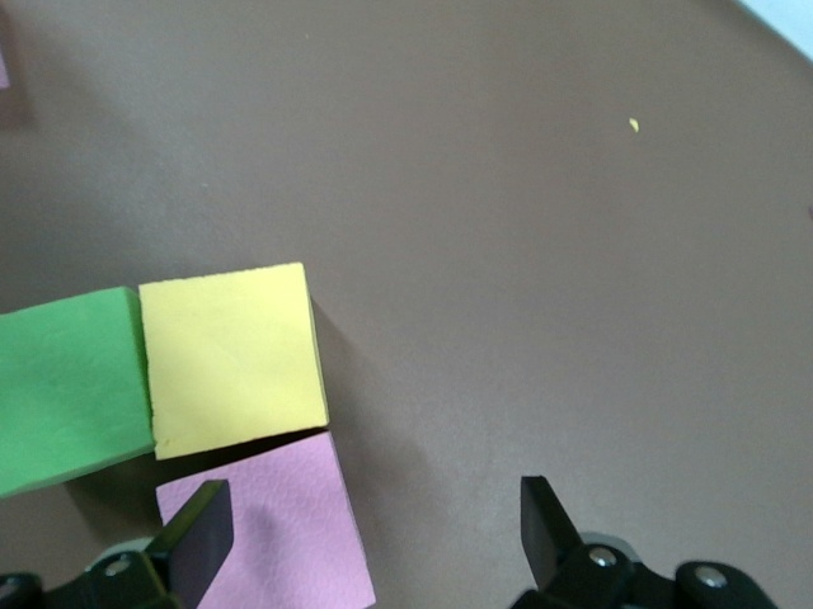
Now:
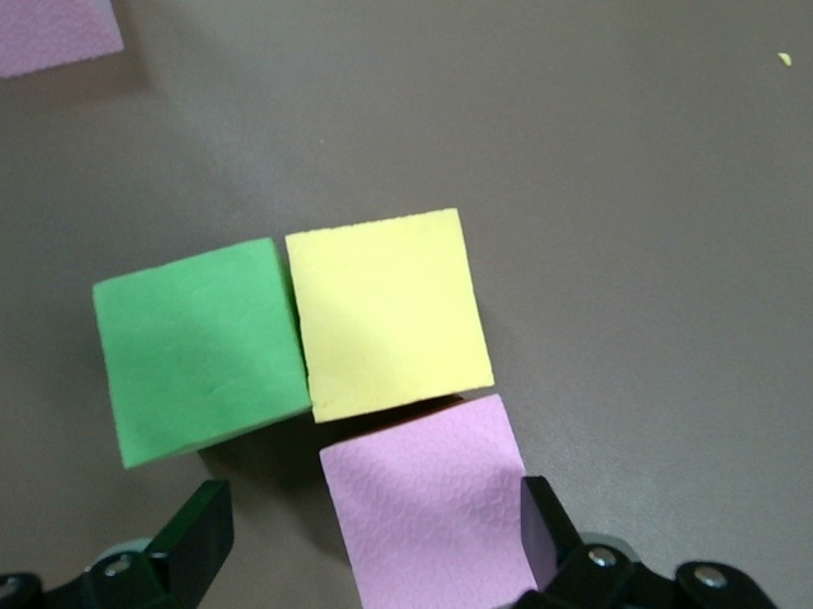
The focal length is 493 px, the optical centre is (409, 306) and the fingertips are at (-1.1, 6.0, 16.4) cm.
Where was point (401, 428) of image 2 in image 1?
[235, 464]
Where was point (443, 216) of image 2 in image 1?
[290, 269]
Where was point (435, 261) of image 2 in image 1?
[278, 311]
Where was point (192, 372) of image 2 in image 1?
[38, 413]
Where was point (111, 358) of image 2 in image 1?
out of view
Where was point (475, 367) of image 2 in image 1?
[310, 409]
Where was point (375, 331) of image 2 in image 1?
[218, 376]
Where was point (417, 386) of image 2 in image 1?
[254, 426]
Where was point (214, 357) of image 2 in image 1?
[61, 399]
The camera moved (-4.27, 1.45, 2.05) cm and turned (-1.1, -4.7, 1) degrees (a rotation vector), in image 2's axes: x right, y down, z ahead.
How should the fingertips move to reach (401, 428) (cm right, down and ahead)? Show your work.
Same point in image 1: (235, 464)
Lens distortion: small
Without the rotation = (235, 464) rotated by (1.1, 4.7, -1) degrees = (283, 452)
Disparity in x = 283 - 401 = -118 px
Pixels from centre = 283 - 409 = -126 px
Depth = (focal length · move right - pixels from centre · move ahead) / disparity = (493 · (-4.27) - (-126) · 2.05) / (-118) = (-2105.11 - (-258.3)) / (-118) = -1846.81 / (-118) = 15.7 cm
Right of the camera = (x - centre x) · depth / focal length = (401 - 409) · 15.7 / 493 = -0.3 cm
Down from the camera = (y - centre y) · depth / focal length = (428 - 306) · 15.7 / 493 = 3.9 cm
From the fingertips = (right, down, depth) - fingertips = (-0.3, 3.9, 15.7) - (-1.1, 6.0, 16.4) = (0.8, -2.1, -0.7) cm
Between the fingers? no
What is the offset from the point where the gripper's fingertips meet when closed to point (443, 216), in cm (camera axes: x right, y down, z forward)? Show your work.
Same point in image 1: (290, 269)
Lens distortion: small
Without the rotation = (290, 269) rotated by (1.1, 4.7, -1) degrees = (331, 262)
Disparity in x = 331 - 443 = -112 px
Pixels from centre = 331 - 409 = -78 px
Depth = (focal length · move right - pixels from centre · move ahead) / disparity = (493 · (-4.27) - (-78) · 2.05) / (-112) = (-2105.11 - (-159.9)) / (-112) = -1945.21 / (-112) = 17.4 cm
Right of the camera = (x - centre x) · depth / focal length = (443 - 409) · 17.4 / 493 = 1.2 cm
Down from the camera = (y - centre y) · depth / focal length = (216 - 306) · 17.4 / 493 = -3.2 cm
From the fingertips = (right, down, depth) - fingertips = (1.2, -3.2, 17.4) - (-1.1, 6.0, 16.4) = (2.3, -9.2, 1.0) cm
Between the fingers? no
